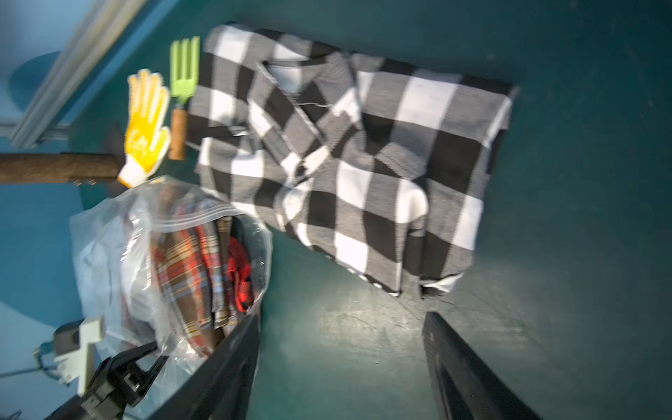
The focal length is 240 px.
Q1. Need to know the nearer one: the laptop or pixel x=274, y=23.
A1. not in this picture

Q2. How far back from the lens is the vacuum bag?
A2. 53.5 centimetres

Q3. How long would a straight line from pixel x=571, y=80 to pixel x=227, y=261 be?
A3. 41.3 centimetres

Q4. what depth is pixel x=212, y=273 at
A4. 34.1 centimetres

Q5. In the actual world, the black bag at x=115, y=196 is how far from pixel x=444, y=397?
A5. not in the image

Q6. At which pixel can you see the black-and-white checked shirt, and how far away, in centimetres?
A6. x=363, y=163, 21.7 centimetres

